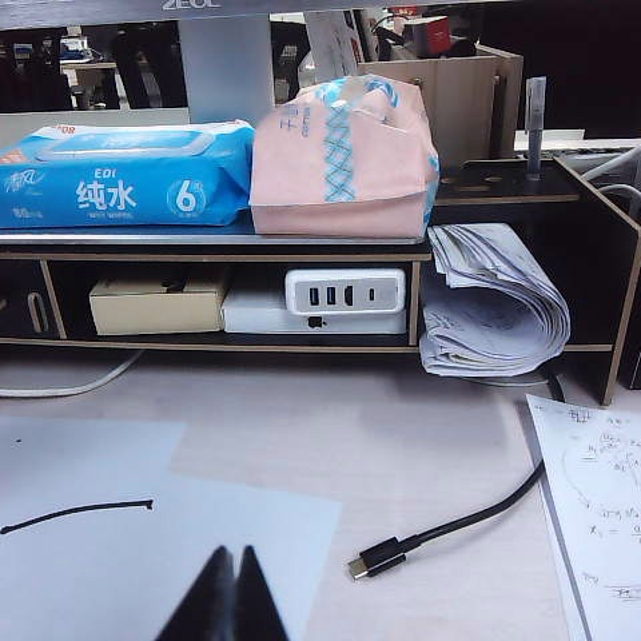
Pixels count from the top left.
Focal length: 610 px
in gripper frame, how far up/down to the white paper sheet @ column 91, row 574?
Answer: Down 7.1 inches.
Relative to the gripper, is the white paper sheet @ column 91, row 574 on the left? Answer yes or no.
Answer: Yes.
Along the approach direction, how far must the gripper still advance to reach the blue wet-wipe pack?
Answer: Roughly 12.2 inches.
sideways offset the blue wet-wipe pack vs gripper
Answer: Left 2.8 inches.
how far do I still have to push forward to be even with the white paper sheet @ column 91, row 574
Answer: Roughly 4.9 inches.
